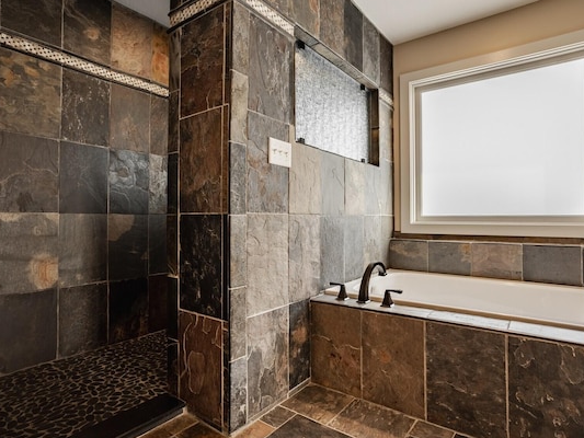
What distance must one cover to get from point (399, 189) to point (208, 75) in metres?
2.06

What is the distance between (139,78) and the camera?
8.64 ft

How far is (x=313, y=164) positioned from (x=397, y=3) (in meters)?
1.44

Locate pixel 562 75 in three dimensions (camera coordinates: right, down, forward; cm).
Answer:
(190, -102, 242)

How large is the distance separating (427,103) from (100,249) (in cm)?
291

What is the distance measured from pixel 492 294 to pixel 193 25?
2567 mm

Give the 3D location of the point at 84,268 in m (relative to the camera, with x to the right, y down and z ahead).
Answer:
(-1.46, 0.35, 2.30)

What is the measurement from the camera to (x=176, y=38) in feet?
5.52

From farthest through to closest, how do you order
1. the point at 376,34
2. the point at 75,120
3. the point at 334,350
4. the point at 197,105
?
the point at 376,34 > the point at 75,120 > the point at 334,350 > the point at 197,105

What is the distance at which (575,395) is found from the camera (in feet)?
4.34

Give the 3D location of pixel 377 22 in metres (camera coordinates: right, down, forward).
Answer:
(0.68, -1.56, 2.67)

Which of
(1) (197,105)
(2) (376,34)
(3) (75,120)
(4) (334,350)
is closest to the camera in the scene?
(1) (197,105)

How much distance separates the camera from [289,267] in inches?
71.9

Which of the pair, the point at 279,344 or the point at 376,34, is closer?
the point at 279,344

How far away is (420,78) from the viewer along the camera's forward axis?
9.50 feet

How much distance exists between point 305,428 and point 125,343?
1634mm

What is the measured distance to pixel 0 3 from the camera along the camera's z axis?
74.8 inches

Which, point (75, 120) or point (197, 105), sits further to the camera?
point (75, 120)

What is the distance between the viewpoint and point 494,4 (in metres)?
2.46

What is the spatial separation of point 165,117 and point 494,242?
285 cm

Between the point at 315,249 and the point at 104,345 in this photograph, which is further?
the point at 104,345

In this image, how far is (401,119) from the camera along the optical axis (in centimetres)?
301

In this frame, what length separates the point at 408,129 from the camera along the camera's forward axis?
299 centimetres
